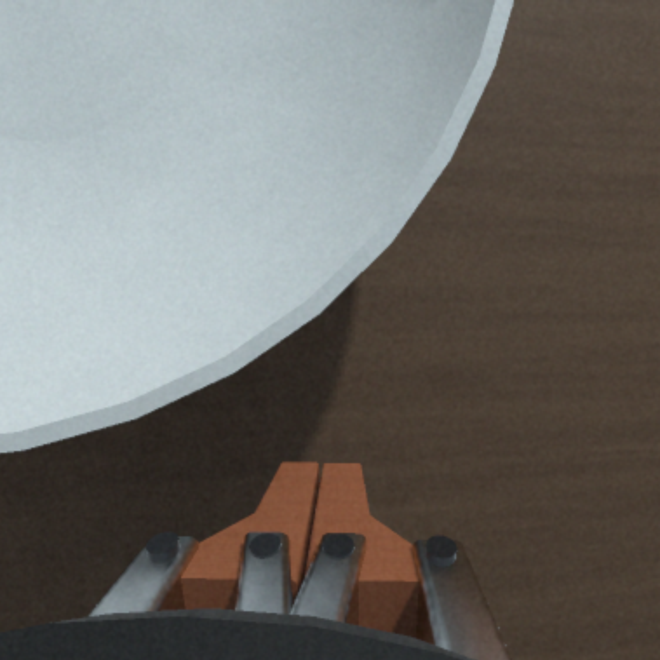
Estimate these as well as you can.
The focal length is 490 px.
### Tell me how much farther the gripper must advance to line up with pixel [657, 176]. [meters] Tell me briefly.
The approach depth from the fingertips to pixel [657, 176] is about 0.065 m.

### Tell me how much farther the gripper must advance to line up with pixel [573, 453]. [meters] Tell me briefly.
The approach depth from the fingertips to pixel [573, 453] is about 0.043 m.

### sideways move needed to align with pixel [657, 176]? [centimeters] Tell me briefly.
Lining my fingers up with pixel [657, 176] takes a sideways move of 9.2 cm right.

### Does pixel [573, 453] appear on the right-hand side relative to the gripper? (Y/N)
Y.

